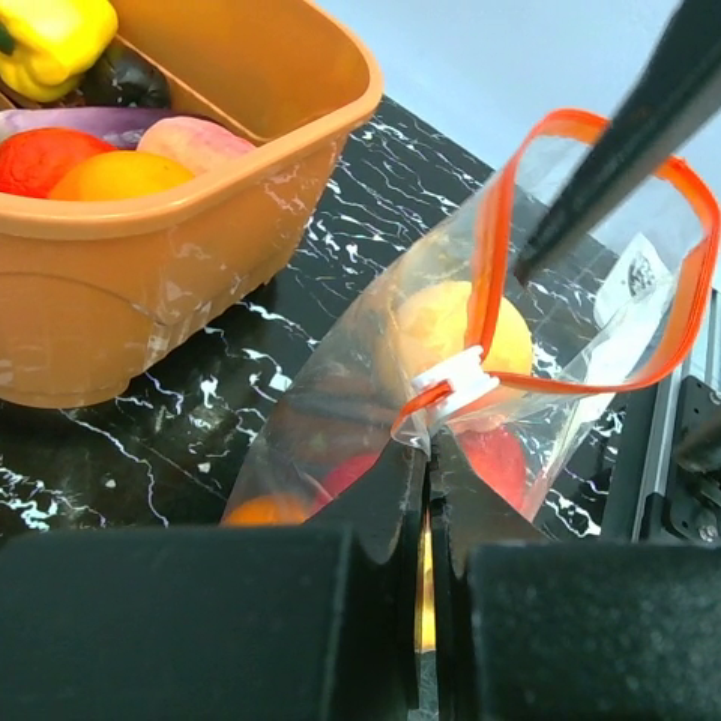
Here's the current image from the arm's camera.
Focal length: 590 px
Tell me whether the jaws would still fall short of the yellow pepper at (x=39, y=44) once pushed 0.5 metres along their axis.
1. Yes
2. No
2.
The yellow pepper at (x=39, y=44), left or right of the fingertips, and how much?
1. right: 0.250 metres
2. left: 0.250 metres
2.
From the tips of the fingers, how far forward along the approach axis is the basket at (x=77, y=293)?
1. 0.180 metres
2. 0.339 metres
3. 0.096 metres
4. 0.638 metres
3.
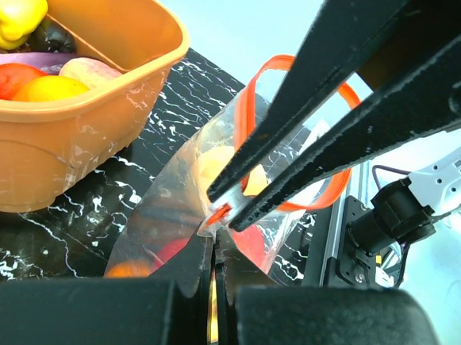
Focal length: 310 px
Tell me whether the jaws would still fall short of the basket at (x=28, y=151) once pushed 0.16 metres along their axis.
1. Yes
2. No
2.
The basket at (x=28, y=151), left or right of the fingertips, and how much?
1. right: 0.147 metres
2. left: 0.147 metres
2.
From the tips of the fingers, how far forward along the approach axis is the yellow pepper at (x=7, y=21)?
1. 0.305 metres
2. 1.397 metres
3. 0.142 metres
4. 0.653 metres
1.
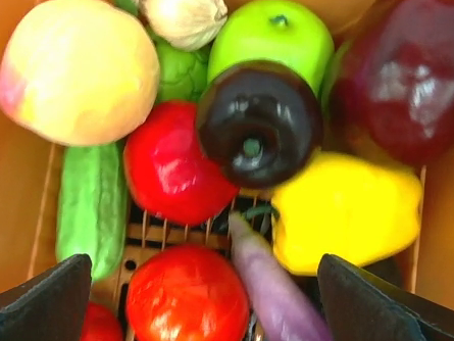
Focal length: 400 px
Tell me whether the jaws would still fall short of the green apple at (x=275, y=29) once pushed 0.06 metres along their axis.
1. Yes
2. No
1.
The yellow pepper at (x=350, y=207), left or right of the fingertips, and how much?
1. right: 0.080 metres
2. left: 0.080 metres
1.
From the tips of the fingers, how far forward along the approach axis is the yellow pepper at (x=350, y=207)?
1. 0.009 metres
2. 0.033 metres
3. 0.018 metres
4. 0.061 metres
4.
